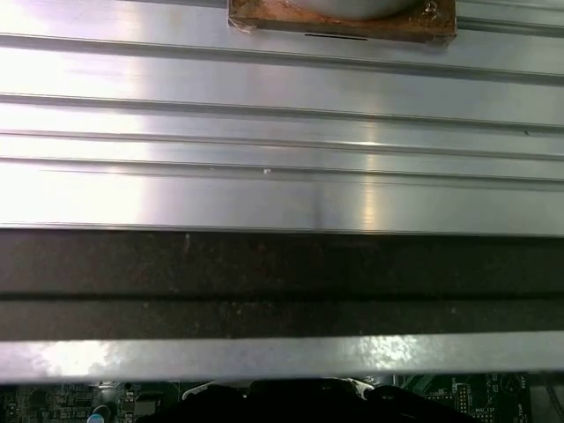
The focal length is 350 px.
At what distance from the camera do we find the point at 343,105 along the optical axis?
237 millimetres

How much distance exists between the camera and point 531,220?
0.244 meters

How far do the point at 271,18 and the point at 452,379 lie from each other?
246mm

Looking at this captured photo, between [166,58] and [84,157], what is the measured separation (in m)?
0.083

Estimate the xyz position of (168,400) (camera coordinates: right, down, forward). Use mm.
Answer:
(-59, 95, 178)

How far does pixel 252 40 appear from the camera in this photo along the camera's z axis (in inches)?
9.16

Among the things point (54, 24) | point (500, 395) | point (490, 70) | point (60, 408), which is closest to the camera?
point (60, 408)

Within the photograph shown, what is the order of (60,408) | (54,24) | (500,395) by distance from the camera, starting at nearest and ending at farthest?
(60,408) → (500,395) → (54,24)

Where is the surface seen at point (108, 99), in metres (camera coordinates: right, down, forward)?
(-0.111, -0.075, 0.221)

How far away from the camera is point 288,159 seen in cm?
23.1

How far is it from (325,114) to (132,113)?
0.126m

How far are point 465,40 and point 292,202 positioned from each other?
174 mm

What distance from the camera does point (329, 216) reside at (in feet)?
0.754

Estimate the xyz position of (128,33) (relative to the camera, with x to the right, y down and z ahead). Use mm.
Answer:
(-101, -119, 225)

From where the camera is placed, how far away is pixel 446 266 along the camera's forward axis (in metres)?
0.047

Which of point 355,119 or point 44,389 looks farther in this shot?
point 355,119

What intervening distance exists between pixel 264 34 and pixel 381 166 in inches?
4.69

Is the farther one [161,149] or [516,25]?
[516,25]

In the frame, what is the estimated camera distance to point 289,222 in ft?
0.745

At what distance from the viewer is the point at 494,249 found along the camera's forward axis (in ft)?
0.155

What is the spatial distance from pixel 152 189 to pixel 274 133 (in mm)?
87

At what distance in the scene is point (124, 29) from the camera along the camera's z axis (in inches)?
8.87
